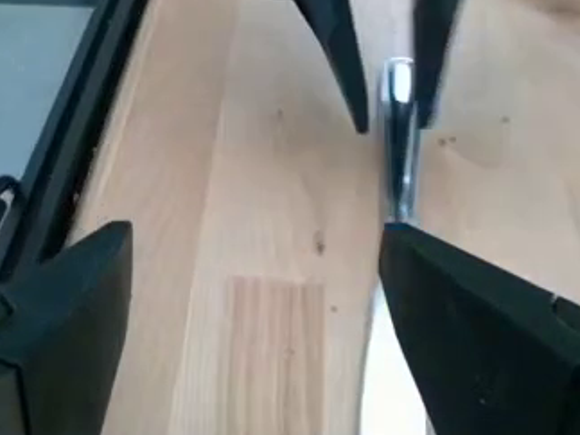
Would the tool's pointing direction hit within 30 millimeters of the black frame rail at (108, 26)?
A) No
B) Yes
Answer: A
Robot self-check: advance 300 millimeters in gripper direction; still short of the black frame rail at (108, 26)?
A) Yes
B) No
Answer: B
